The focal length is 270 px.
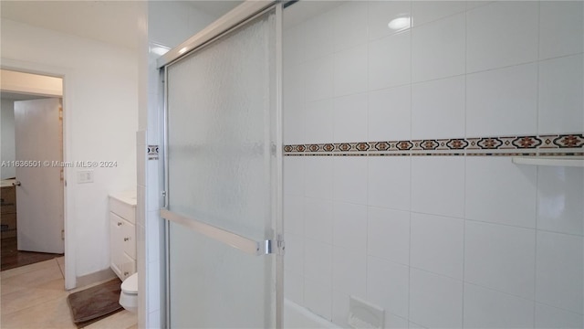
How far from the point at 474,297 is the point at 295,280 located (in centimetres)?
114

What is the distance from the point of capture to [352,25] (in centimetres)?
160

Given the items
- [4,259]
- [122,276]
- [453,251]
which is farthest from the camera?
[4,259]

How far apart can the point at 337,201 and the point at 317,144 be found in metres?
0.41

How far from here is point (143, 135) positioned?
4.91 feet

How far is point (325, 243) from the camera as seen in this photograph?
1770mm

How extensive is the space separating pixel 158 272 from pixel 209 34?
4.27ft

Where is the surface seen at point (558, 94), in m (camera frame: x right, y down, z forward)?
(0.96, -0.25, 0.97)

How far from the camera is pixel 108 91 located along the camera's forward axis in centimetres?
265

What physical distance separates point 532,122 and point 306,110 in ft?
3.98

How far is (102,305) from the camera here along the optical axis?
218 cm

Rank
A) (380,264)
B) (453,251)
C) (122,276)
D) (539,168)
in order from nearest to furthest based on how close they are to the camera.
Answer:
(539,168), (453,251), (380,264), (122,276)

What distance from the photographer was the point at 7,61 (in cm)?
210

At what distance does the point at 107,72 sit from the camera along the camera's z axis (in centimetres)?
263

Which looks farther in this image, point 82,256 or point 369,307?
point 82,256

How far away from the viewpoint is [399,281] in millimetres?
1413

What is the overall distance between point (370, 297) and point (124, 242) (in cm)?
209

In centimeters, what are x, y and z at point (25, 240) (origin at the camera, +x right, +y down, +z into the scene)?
(-338, 97, 339)

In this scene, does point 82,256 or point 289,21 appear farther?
point 82,256

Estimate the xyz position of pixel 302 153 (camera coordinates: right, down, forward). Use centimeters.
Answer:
(8, -8, 193)

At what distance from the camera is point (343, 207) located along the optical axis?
166 cm

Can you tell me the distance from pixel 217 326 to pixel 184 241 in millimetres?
449
